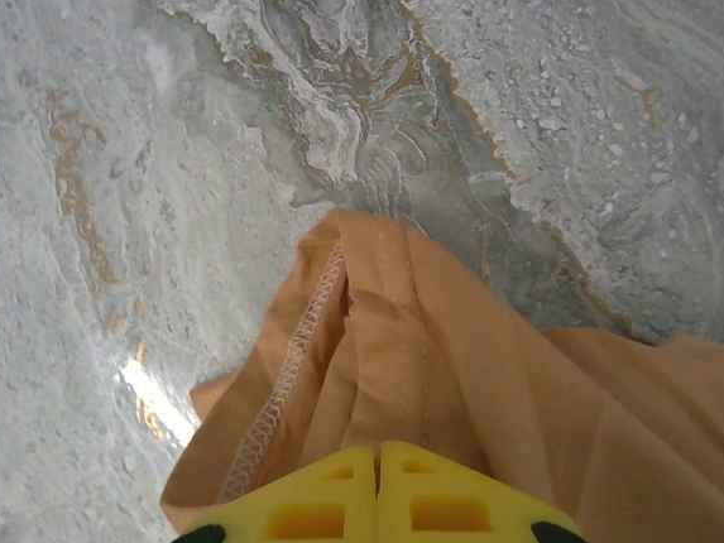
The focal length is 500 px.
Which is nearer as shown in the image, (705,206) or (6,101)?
(705,206)

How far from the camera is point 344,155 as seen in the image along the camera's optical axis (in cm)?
16.3

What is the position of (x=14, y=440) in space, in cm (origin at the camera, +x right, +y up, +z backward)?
(-11.8, -5.7, -16.6)

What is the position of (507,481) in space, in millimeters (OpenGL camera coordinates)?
(26, -38, -87)

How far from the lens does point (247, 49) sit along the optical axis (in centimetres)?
16.8

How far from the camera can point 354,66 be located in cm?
16.5

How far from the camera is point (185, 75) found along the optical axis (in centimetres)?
17.0

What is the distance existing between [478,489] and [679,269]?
11.9 centimetres

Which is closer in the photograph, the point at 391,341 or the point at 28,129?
the point at 391,341

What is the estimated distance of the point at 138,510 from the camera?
161 millimetres

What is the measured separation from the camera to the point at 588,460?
8.7 centimetres

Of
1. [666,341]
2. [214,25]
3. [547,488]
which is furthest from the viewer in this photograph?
[214,25]

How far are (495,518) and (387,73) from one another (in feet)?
0.460

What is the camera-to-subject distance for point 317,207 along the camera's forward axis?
6.40 inches

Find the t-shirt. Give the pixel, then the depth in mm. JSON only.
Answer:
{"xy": [470, 358], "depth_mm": 100}

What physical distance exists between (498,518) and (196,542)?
0.039 meters

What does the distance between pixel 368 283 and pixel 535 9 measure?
0.114m

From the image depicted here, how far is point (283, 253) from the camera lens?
163 mm
